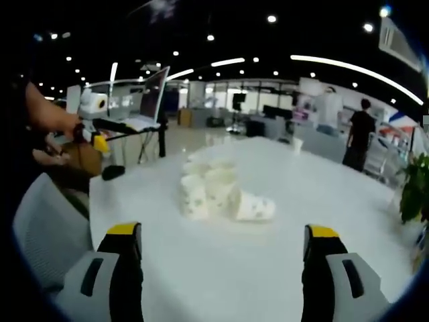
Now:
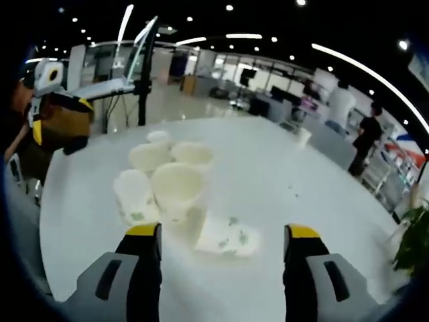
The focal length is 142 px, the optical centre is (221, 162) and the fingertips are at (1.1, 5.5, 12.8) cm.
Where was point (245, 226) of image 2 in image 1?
[264, 197]
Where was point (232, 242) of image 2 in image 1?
[258, 206]
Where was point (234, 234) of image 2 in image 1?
[259, 201]
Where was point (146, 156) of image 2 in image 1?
[194, 168]
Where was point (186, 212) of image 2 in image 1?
[227, 196]
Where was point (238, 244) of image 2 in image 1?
[263, 206]
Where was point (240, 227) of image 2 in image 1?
[262, 198]
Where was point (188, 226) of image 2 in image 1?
[228, 207]
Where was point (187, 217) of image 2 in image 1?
[227, 200]
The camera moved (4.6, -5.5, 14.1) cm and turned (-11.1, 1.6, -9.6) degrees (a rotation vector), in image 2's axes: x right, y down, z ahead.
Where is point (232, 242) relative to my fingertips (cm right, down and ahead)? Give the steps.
In image 1: (258, 206)
Lens distortion: too large to triangulate
Depth by eye ≈ 15.7 cm
Right of the camera ≈ 1.3 cm
Down from the camera ≈ 9.9 cm
From the fingertips = (right, down, depth) - fingertips = (1.3, 9.9, 15.7) - (1.1, 5.5, 12.8) = (0.2, 4.4, 2.9) cm
Between the fingers? no
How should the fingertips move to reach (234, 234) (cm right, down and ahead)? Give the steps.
In image 1: (259, 201)
Lens distortion: too large to triangulate
Depth by eye ≈ 15.8 cm
Right of the camera ≈ 1.6 cm
Down from the camera ≈ 8.7 cm
From the fingertips = (right, down, depth) - fingertips = (1.6, 8.7, 15.8) - (1.1, 5.5, 12.8) = (0.5, 3.2, 3.0) cm
Between the fingers? no
